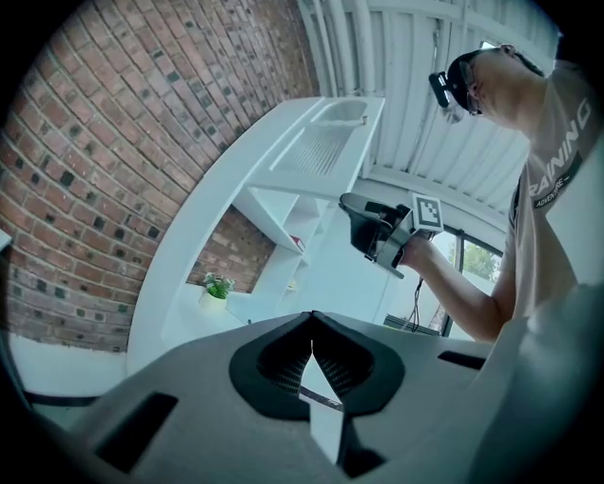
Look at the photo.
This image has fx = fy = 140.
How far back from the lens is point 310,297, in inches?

55.7 in.

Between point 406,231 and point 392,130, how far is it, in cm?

186.1 cm.

